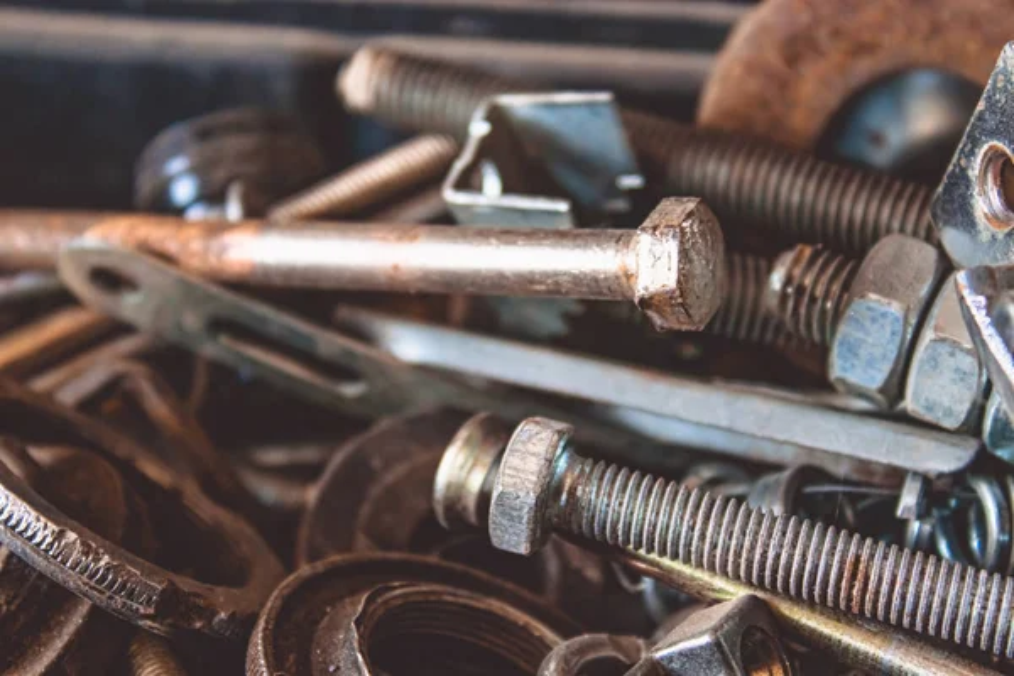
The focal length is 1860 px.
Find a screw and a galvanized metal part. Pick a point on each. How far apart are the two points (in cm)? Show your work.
Screw: at (453, 259), depth ~ 24.6 cm
Galvanized metal part: at (681, 404), depth ~ 25.6 cm
Offset across the image ~ 3.7 cm
Depth offset = 25.6 - 24.6 = 1.0 cm
Straight-line distance = sqrt(offset across the image**2 + depth offset**2) = sqrt(3.7**2 + 1.0**2) = 3.8 cm
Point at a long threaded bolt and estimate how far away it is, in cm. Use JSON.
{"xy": [668, 159], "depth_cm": 27.6}
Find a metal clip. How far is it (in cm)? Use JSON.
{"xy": [543, 163], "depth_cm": 27.4}
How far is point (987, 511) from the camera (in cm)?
23.2
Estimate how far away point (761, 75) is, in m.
0.279
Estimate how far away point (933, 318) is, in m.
0.230
